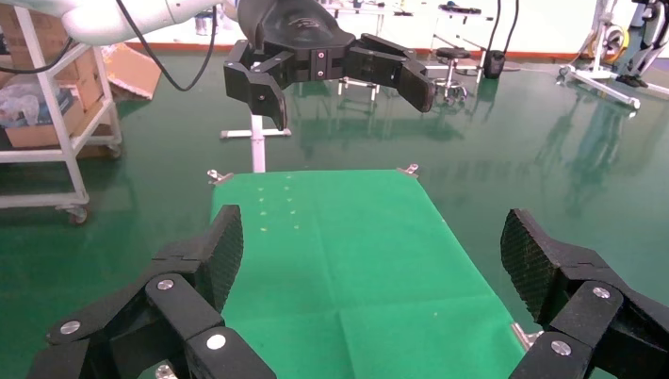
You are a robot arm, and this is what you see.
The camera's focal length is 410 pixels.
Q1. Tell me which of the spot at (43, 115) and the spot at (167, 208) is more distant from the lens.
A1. the spot at (167, 208)

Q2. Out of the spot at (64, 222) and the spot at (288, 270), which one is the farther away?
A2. the spot at (64, 222)

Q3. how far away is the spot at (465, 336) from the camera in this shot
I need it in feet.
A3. 2.5 feet

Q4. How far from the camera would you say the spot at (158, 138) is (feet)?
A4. 10.3 feet

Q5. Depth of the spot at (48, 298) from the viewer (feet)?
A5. 5.7 feet

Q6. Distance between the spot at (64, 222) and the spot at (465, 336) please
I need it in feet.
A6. 7.2 feet

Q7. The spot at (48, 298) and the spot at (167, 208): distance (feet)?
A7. 2.4 feet

